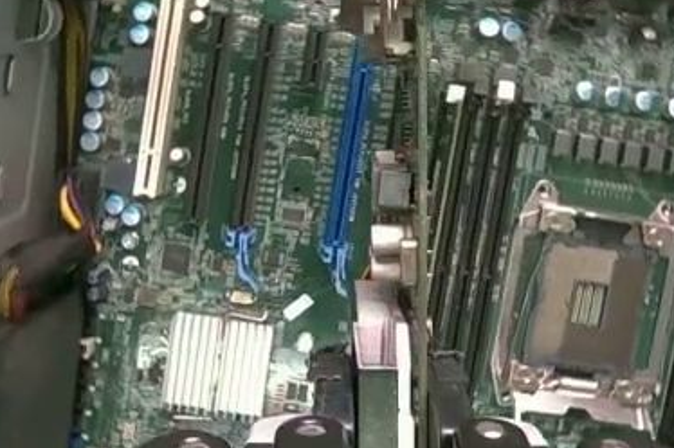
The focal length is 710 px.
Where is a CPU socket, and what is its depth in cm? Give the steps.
Pixel: (584, 313)
Opposite edges: (570, 411), (602, 211)
Size in the image = sqrt((602 - 570)^2 + (411 - 211)^2) = 203 px
Physical size ≈ 8.9 cm
Distance = focal length * physical size / size in the image = 710 * 8.9 / 203 = 31.1 cm
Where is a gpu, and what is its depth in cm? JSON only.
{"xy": [377, 375], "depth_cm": 13.2}
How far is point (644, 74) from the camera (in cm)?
30.8
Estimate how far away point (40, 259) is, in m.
0.243
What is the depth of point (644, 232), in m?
0.309
